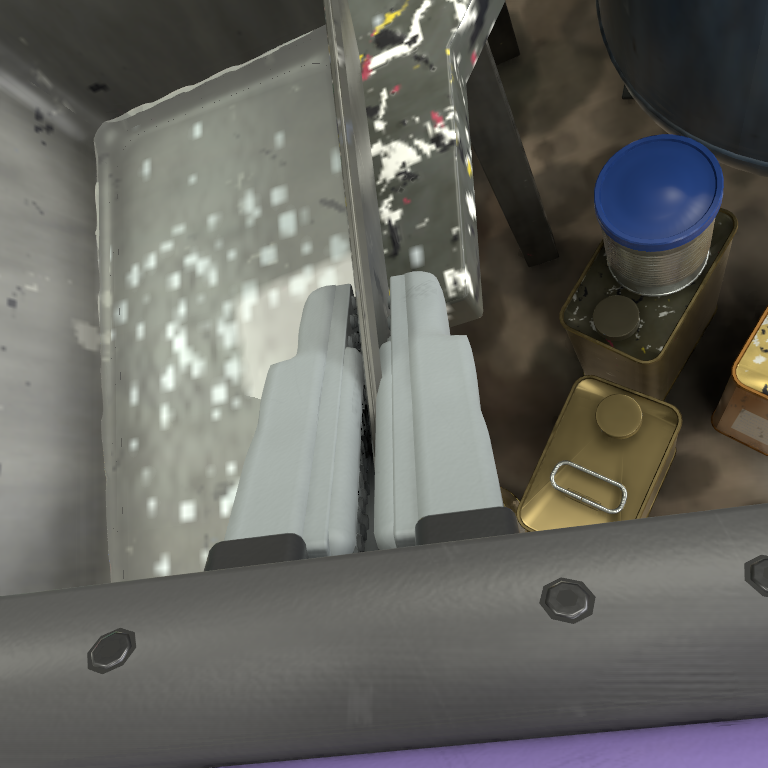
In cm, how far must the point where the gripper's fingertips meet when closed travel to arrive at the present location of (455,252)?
6.7

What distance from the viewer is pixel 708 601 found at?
0.187 ft

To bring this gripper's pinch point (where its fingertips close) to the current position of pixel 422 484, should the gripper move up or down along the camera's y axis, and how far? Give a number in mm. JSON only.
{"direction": "down", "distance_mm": 25}

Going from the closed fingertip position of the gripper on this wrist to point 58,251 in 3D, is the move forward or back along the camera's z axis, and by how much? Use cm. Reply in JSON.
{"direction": "forward", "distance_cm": 5.0}

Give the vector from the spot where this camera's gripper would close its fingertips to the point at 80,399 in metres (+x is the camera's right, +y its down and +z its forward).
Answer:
(-0.089, 0.016, 0.043)

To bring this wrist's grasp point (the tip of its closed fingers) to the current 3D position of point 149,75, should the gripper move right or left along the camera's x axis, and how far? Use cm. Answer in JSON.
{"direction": "left", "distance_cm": 7.3}

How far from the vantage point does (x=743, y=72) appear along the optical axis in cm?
49.5

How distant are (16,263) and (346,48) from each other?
11.2cm

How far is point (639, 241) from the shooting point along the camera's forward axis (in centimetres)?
47.4

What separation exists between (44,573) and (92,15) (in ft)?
0.514

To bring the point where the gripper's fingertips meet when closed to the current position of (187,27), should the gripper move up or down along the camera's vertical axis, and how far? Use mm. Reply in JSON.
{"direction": "up", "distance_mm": 93}

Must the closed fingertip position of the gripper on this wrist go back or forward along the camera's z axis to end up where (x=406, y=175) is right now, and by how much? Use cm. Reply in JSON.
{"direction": "forward", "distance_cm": 6.9}

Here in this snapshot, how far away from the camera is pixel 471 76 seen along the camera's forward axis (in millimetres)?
510

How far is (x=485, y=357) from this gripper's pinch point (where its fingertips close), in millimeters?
709

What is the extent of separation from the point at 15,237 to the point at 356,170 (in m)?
0.122

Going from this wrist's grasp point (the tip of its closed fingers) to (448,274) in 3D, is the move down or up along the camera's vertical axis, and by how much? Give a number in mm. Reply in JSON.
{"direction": "up", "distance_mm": 22}

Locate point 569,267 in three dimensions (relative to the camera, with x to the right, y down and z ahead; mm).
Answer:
(232, -146, 835)

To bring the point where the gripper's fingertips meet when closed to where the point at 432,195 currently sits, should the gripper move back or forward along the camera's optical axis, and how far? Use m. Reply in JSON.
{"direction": "forward", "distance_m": 0.063}

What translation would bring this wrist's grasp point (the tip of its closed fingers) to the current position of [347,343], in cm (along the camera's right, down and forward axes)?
(-0.6, 0.4, -2.6)

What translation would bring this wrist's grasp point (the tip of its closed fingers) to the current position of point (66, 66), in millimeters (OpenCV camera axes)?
(-97, -86, 52)
